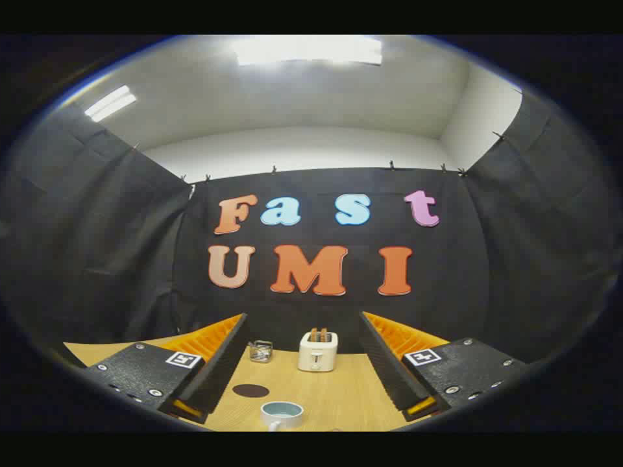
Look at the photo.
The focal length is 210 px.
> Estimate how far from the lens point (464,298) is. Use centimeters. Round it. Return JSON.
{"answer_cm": 87}
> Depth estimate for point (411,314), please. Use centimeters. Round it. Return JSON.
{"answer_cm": 91}
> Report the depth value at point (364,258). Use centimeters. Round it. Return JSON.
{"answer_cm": 109}
